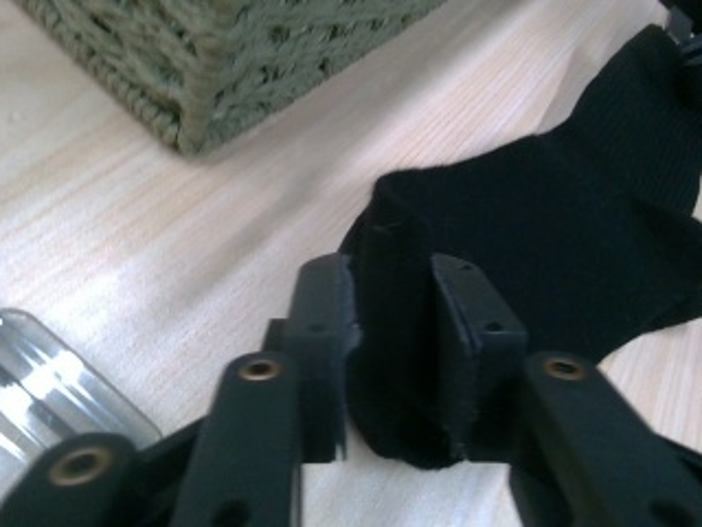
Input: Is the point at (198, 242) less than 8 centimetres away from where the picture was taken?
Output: no
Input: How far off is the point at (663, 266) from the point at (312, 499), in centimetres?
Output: It's about 17 centimetres.
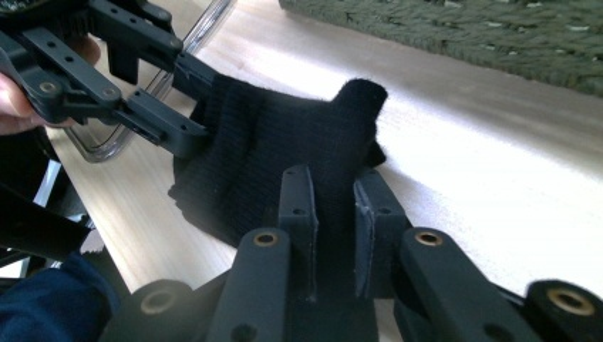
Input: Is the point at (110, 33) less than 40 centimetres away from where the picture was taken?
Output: yes
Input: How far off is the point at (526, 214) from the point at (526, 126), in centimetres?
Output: It's about 3 centimetres.
